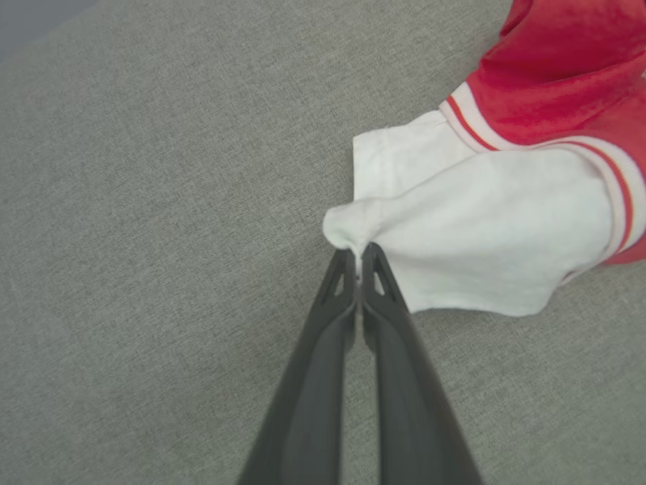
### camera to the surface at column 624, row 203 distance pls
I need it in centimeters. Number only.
10.9

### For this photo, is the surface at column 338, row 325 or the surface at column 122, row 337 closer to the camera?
surface at column 338, row 325

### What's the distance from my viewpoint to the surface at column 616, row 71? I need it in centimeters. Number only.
13.7

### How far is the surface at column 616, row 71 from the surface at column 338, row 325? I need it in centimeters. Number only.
17.9

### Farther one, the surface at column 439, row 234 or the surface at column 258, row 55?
surface at column 258, row 55

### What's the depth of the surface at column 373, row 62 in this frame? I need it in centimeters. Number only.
18.0

